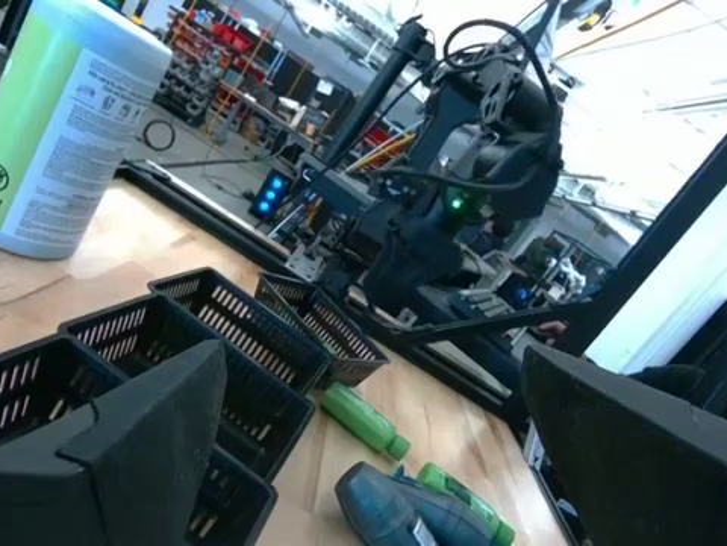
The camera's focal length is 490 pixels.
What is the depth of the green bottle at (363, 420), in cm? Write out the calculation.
Real span ≈ 10.4 cm
Edge pixels: (326, 389), (404, 455)
Span in pixels = √((404 − 326)² + (455 − 389)²) = 102 px
Depth = focal length × real span / span in pixels = 490 × 10.4 / 102 = 50.0 cm
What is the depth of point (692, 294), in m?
3.824
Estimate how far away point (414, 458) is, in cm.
53.7
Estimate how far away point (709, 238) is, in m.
3.814
